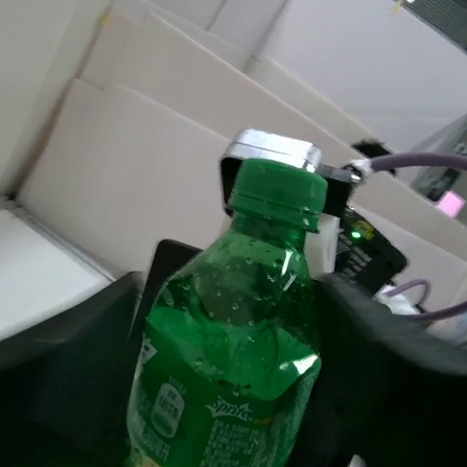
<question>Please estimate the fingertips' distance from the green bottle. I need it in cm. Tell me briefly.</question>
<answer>Straight-line range from the fingertips to the green bottle: 4.3 centimeters.</answer>
